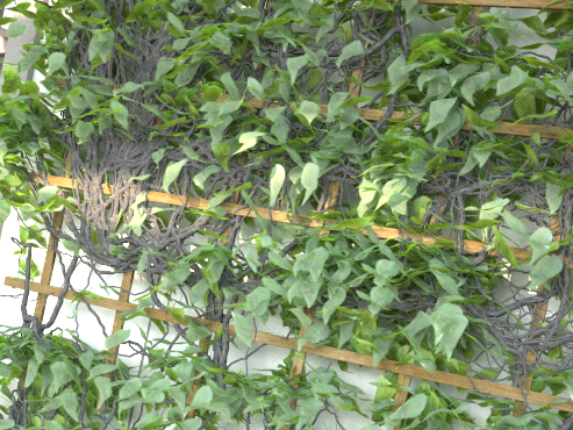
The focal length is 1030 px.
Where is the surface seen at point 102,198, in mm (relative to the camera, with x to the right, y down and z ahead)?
(-373, -34, 2080)

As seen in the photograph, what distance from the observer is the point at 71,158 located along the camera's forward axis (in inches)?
83.8

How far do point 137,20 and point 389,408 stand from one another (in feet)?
3.03

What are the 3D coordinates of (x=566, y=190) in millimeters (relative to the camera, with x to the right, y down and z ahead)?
(451, -39, 1709)

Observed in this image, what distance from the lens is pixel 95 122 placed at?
6.86 feet

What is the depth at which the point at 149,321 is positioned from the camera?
2.05 meters

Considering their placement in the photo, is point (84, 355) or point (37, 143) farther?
point (37, 143)

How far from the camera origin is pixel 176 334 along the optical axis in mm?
2127

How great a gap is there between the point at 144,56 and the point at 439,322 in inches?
33.5

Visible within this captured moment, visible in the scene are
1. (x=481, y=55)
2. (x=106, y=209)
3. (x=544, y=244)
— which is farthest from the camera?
(x=106, y=209)

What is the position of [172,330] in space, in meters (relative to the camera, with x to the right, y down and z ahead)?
(-0.24, 0.24, 2.13)

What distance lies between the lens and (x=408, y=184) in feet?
5.93

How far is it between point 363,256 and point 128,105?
0.63m

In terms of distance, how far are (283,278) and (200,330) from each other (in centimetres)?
21

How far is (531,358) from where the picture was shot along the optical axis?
1.70 m

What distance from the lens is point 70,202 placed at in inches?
83.1

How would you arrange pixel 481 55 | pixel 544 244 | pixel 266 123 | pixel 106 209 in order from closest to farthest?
pixel 544 244 → pixel 481 55 → pixel 266 123 → pixel 106 209

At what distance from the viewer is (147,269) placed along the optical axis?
2.01m

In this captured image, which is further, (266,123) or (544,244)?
(266,123)

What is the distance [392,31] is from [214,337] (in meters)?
0.64

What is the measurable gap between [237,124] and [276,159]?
98mm

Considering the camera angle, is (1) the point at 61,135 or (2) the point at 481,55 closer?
(2) the point at 481,55

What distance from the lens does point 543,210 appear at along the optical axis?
1623 mm
